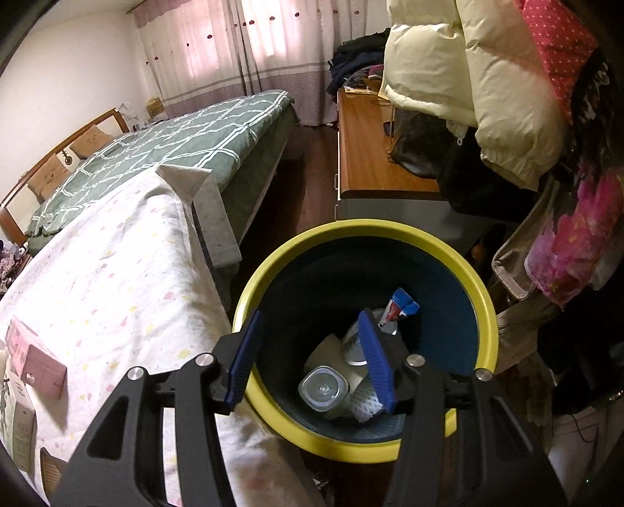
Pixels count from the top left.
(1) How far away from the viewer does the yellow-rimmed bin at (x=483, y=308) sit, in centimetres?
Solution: 17.2 cm from the camera.
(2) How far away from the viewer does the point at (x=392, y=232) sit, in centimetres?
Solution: 25.1 cm from the camera.
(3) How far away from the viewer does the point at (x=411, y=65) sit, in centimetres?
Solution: 19.5 cm from the camera.
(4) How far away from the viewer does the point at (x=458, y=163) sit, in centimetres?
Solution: 28.4 cm from the camera.
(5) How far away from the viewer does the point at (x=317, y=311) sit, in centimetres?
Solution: 30.8 cm from the camera.
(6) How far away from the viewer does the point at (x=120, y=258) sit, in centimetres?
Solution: 20.0 cm from the camera.
